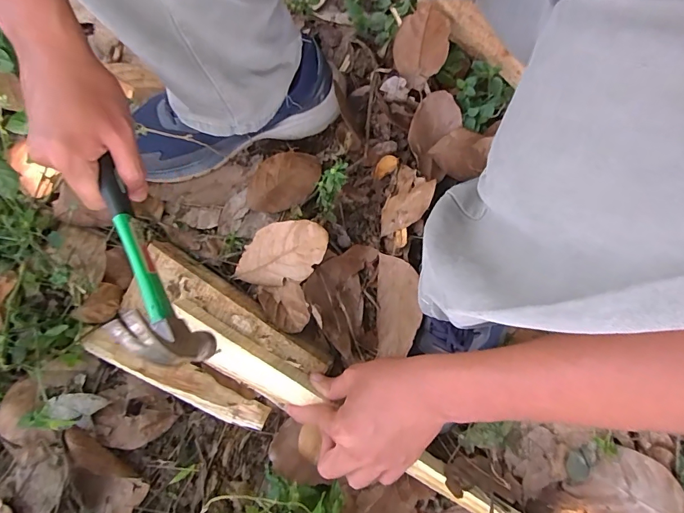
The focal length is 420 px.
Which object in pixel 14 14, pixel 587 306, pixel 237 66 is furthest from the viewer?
pixel 237 66

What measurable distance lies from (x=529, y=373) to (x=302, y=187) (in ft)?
1.078

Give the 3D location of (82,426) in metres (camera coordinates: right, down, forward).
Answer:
(-0.260, 0.171, 0.418)

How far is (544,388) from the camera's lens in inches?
10.59

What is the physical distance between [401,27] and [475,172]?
0.203 meters

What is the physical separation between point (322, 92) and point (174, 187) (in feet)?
0.707

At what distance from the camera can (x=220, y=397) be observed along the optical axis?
1.414 feet

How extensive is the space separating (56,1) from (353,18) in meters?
0.381

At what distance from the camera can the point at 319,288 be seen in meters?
0.462

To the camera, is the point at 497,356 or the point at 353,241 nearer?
the point at 497,356

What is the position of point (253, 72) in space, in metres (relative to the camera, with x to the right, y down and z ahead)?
(-0.087, -0.181, 0.413)

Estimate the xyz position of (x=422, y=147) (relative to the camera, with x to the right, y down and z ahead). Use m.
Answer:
(0.098, -0.134, 0.522)

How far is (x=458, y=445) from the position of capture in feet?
1.370

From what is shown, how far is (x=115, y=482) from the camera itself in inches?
16.43

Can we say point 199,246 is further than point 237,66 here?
Yes

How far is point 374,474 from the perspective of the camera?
36.6 centimetres

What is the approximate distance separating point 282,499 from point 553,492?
0.264 m

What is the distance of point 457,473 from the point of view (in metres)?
0.392

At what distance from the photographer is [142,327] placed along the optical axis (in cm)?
27.2

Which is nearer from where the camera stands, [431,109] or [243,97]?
[243,97]

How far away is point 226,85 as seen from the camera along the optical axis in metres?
0.396

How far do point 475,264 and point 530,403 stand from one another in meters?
0.096

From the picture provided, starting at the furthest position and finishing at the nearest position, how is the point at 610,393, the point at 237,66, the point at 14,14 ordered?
the point at 237,66
the point at 14,14
the point at 610,393
